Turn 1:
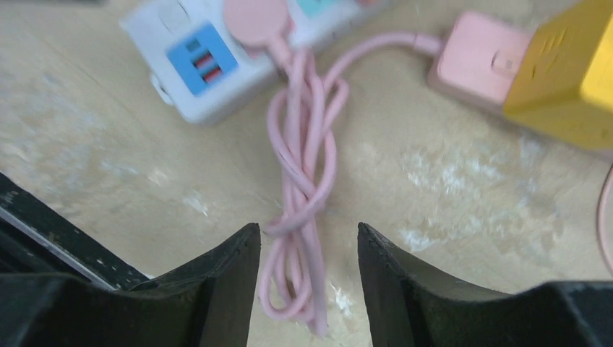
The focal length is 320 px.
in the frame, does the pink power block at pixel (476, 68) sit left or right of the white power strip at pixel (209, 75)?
right
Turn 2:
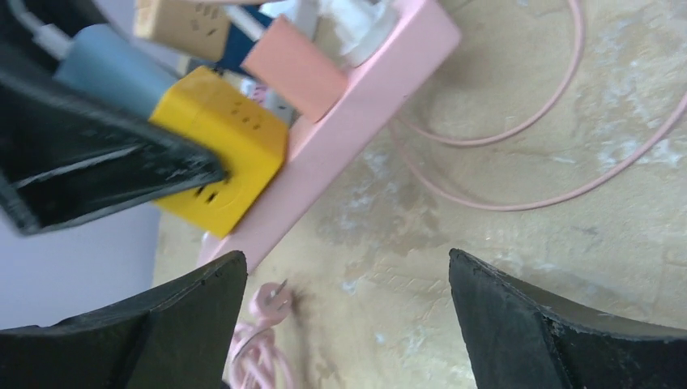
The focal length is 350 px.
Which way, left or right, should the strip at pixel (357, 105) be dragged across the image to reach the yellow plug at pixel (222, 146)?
left
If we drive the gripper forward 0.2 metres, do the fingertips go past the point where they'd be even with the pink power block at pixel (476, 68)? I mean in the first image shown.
yep
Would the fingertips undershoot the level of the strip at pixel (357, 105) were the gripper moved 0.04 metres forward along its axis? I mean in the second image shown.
yep
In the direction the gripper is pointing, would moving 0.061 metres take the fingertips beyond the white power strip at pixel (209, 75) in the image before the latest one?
nope
